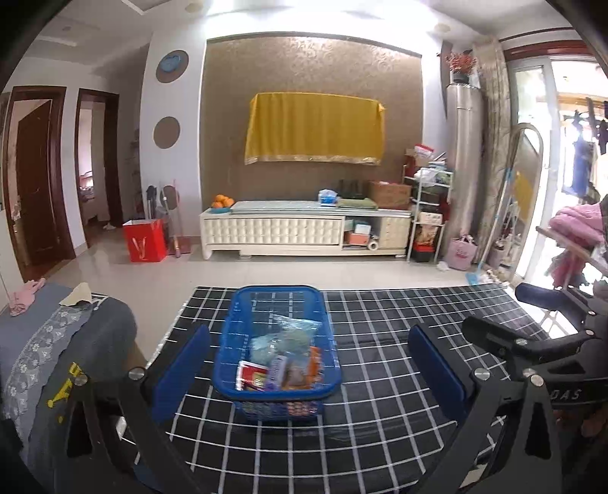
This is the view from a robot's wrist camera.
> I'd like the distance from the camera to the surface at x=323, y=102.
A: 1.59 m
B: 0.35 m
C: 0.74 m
A
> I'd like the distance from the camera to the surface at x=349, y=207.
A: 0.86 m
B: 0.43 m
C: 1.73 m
C
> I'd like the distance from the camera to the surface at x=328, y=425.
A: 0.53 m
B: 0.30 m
B
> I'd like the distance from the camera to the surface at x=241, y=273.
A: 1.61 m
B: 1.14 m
A
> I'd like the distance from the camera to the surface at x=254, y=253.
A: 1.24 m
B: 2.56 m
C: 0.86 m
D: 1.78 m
D
